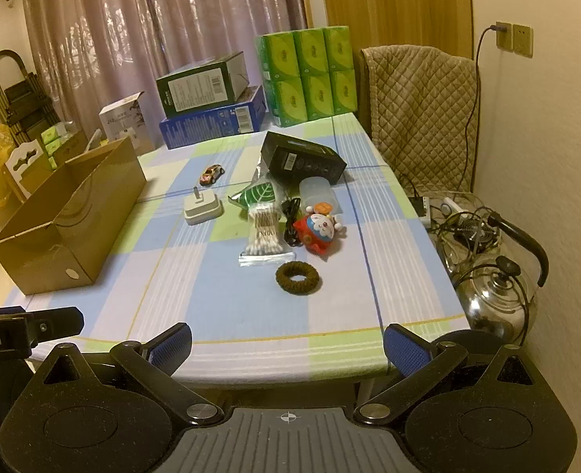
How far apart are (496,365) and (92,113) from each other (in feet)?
7.519

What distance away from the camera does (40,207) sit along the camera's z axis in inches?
18.84

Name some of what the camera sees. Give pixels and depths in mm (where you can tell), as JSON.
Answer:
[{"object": "steel kettle", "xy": [497, 294], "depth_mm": 453}, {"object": "padded chair", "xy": [423, 112], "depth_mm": 828}, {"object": "black box", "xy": [302, 160], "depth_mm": 465}, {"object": "toy car", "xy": [212, 174], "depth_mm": 581}, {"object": "cotton swab bag", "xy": [263, 235], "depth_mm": 388}, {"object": "brown hair ring", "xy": [297, 278]}]

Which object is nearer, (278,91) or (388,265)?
(388,265)

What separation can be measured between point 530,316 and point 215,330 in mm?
543

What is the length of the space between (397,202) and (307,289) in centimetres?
22.0

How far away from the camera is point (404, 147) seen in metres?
0.897

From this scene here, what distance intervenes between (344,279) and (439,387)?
27.9 cm

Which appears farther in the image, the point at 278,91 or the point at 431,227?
the point at 431,227

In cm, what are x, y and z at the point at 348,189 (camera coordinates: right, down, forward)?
(9.7, -8.0, 49.1)

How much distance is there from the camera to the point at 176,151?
2.527ft

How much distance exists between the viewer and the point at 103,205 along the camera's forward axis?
453 millimetres

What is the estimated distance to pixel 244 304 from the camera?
33.1 cm

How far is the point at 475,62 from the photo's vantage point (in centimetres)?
72.2

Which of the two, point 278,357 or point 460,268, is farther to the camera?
point 460,268

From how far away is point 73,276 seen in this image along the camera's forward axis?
38.0 centimetres

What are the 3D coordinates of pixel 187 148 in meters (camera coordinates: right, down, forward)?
(-0.289, -0.250, 0.770)

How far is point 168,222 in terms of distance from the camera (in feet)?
1.640
